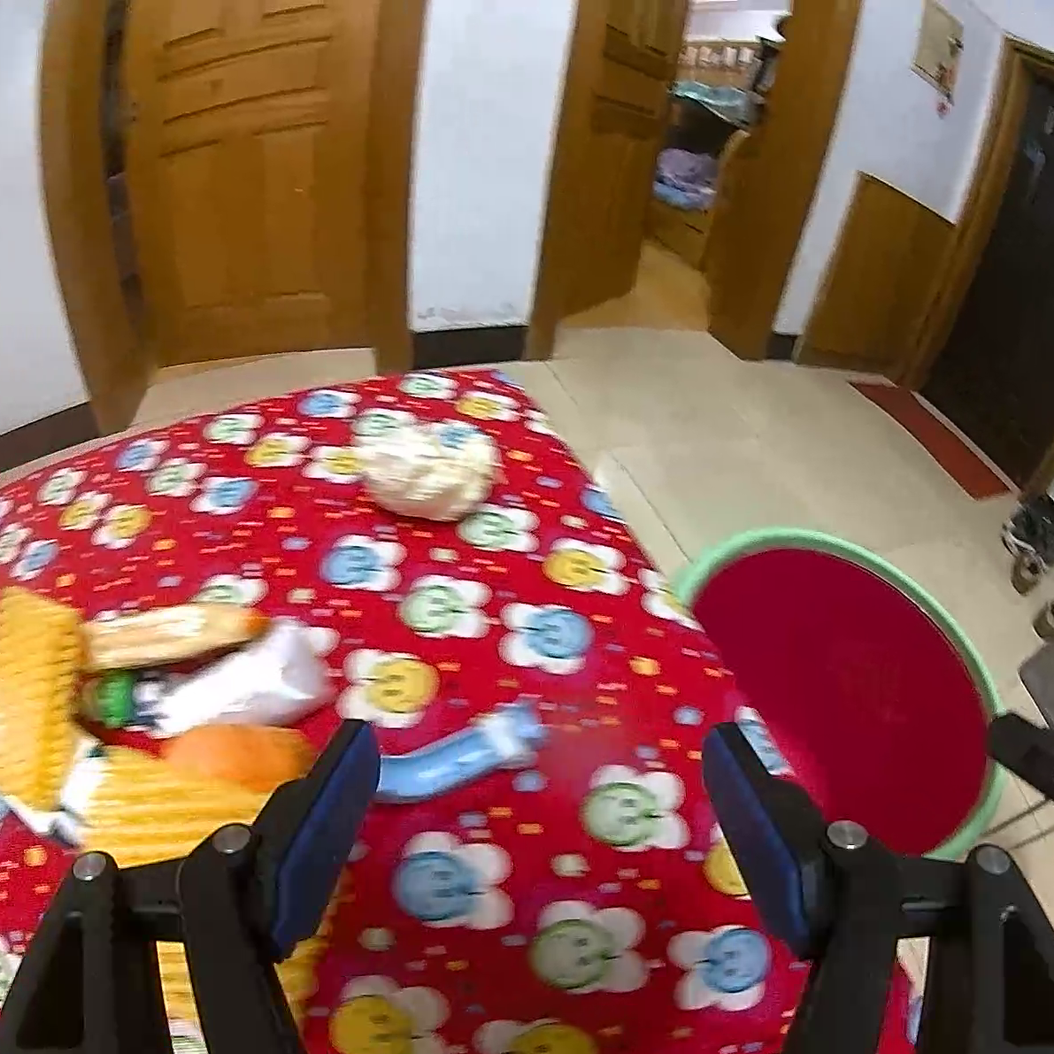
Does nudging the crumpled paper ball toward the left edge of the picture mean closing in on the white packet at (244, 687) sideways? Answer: yes
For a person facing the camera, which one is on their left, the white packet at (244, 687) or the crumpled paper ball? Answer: the crumpled paper ball
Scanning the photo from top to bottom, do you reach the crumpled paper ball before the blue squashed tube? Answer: yes
